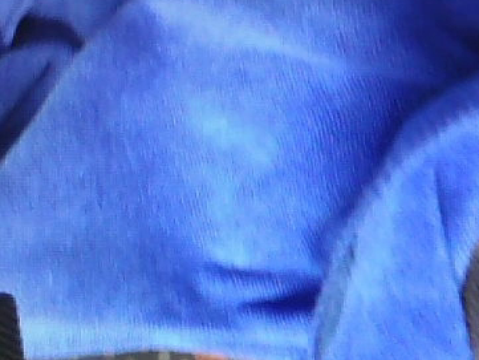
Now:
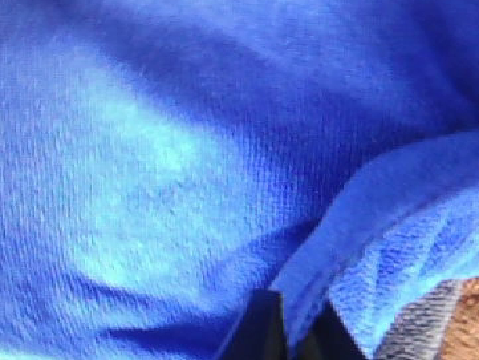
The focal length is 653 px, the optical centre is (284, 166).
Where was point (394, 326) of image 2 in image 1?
[476, 259]
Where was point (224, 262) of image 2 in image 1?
[323, 231]
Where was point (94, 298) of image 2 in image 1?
[230, 278]
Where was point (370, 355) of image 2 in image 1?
[457, 285]
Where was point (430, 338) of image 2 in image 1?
out of view
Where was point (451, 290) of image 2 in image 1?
out of view
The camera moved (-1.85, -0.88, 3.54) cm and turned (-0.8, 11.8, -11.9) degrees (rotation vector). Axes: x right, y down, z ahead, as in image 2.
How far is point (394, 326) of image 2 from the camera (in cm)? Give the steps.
Match in image 1: (476, 259)
Lens distortion: small
Without the rotation = (476, 259) rotated by (0.8, -11.8, 11.9) degrees = (316, 269)
Shift in x = 316 - 394 = -78 px
Pixels from centre = 316 - 284 = 32 px
Depth = (focal length × move right - pixels from centre × move ahead) / shift = (653 × (-1.85) - 32 × 3.54) / (-78) = (-1208.05 - 113.28) / (-78) = -1321.33 / (-78) = 16.9 cm
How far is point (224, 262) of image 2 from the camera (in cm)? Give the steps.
Match in image 1: (323, 231)
Lens distortion: small
Without the rotation = (323, 231) rotated by (0.8, -11.8, 11.9) degrees = (175, 215)
Shift in x = 175 - 224 = -49 px
Pixels from centre = 175 - 284 = -109 px
Depth = (focal length × move right - pixels from centre × move ahead) / shift = (653 × (-1.85) - (-109) × 3.54) / (-49) = (-1208.05 - (-385.86)) / (-49) = -822.19 / (-49) = 16.8 cm
